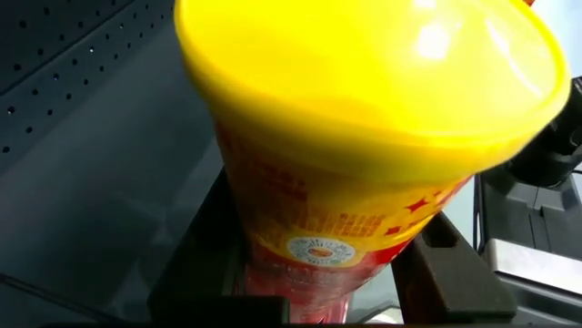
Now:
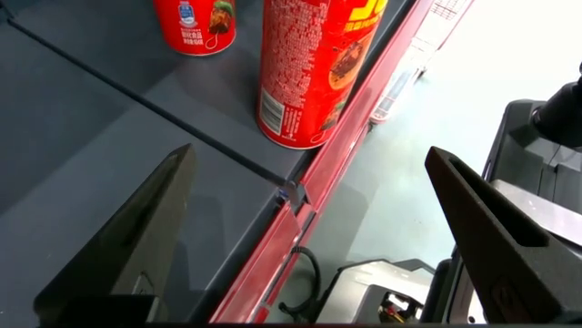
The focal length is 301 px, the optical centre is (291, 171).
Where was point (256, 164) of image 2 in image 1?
out of view
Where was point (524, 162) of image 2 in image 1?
[509, 211]
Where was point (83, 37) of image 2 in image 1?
[18, 240]
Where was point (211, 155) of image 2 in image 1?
out of view
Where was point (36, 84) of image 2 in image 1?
out of view
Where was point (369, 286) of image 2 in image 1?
out of view
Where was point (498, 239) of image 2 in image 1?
on the gripper
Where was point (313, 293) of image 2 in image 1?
out of view
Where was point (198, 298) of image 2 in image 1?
out of view
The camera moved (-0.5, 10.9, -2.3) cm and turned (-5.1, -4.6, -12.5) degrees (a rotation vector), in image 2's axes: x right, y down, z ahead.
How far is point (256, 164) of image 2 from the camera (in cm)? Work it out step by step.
In image 1: out of view, so can't triangulate
Depth by eye ≈ 22.8 cm
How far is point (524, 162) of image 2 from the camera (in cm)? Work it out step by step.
In image 1: (509, 211)
Lens distortion: small
Corrected for the turn = (509, 211) rotated by (5.1, 4.6, 12.5) degrees = (532, 237)
Shift in y = 237 − 162 = 75 px
Pixels from centre = 237 − 171 = 66 px
Depth = (focal length × move down − pixels from centre × move ahead) ÷ shift = (301 × 10.9 − 66 × (-2.3)) ÷ 75 = (3280.9 − (-151.8)) ÷ 75 = 3432.7 ÷ 75 = 45.8 cm
